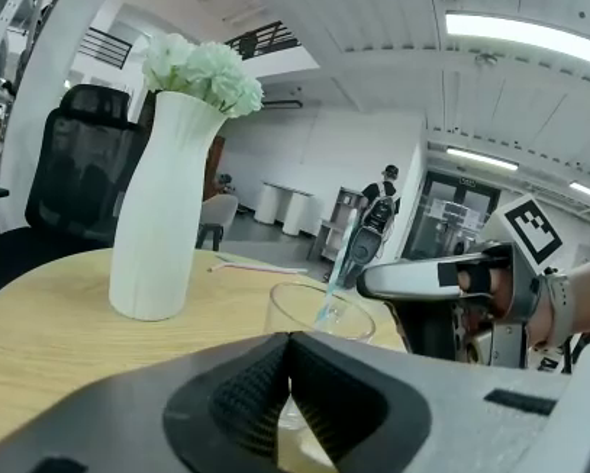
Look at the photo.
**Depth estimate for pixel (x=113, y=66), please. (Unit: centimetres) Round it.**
~370 cm.

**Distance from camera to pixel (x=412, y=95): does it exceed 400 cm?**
No.

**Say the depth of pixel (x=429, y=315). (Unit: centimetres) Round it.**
~19 cm.

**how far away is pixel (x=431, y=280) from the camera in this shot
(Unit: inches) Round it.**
~7 in.

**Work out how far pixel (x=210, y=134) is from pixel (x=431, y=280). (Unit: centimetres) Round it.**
~26 cm.

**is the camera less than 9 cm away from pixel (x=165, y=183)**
No.

